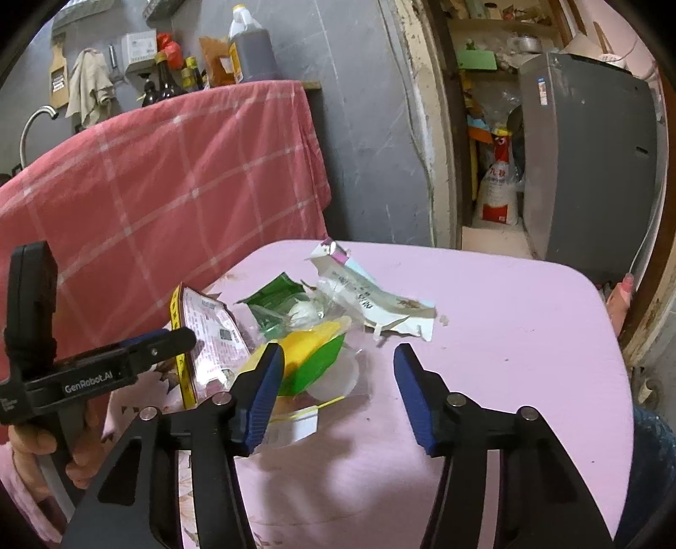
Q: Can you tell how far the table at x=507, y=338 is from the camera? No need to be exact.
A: roughly 16 centimeters
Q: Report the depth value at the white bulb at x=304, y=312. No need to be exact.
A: roughly 21 centimeters
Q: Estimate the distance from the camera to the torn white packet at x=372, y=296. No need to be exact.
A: roughly 19 centimeters
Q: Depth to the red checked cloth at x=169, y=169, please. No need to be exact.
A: roughly 25 centimeters
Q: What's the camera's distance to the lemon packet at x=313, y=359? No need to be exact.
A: roughly 12 centimeters
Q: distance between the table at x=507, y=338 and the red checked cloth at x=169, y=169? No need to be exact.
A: roughly 38 centimeters
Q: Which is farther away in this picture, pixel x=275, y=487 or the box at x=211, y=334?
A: the box at x=211, y=334
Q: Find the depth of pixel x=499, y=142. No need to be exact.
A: roughly 100 centimeters
